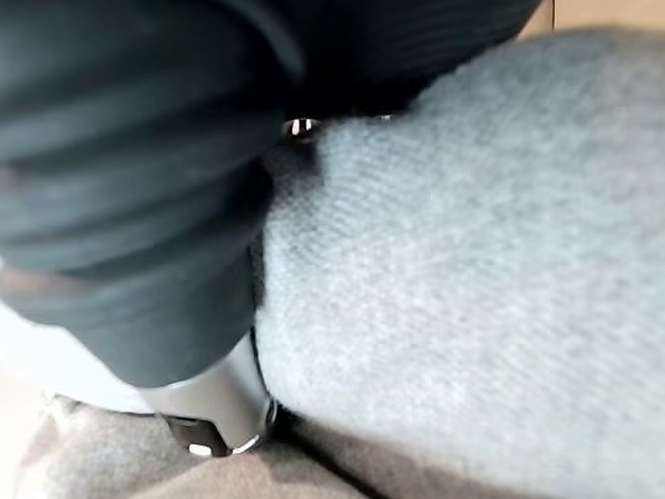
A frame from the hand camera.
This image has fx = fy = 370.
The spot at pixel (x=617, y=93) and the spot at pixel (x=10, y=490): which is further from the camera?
the spot at pixel (x=10, y=490)
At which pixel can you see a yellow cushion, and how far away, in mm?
can't see any yellow cushion
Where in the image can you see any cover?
(x=128, y=135)
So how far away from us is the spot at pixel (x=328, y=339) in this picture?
approximately 60 mm
